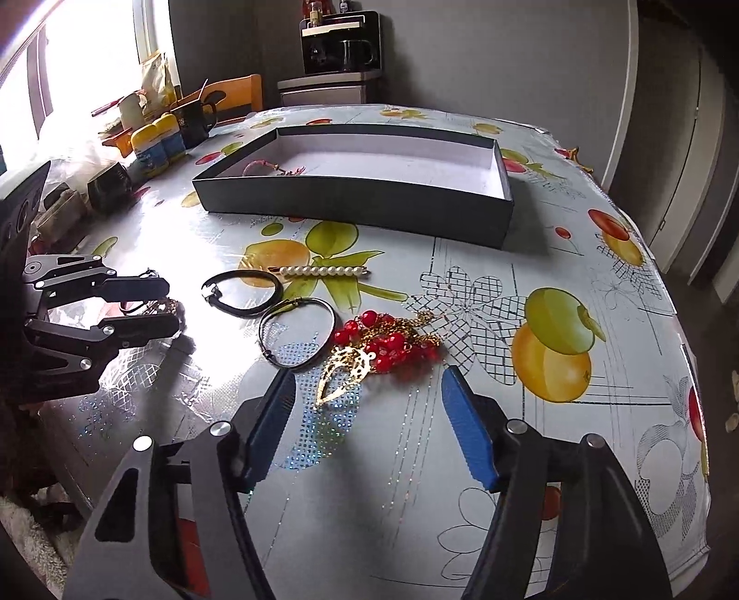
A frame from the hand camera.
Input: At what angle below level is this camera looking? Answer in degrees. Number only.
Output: 49
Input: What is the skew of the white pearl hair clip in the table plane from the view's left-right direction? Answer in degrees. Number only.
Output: 4
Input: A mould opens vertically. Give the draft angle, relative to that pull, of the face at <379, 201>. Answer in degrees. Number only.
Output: 3
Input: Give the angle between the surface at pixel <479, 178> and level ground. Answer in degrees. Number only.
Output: 1
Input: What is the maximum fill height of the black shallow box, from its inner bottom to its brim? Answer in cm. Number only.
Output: 3.8
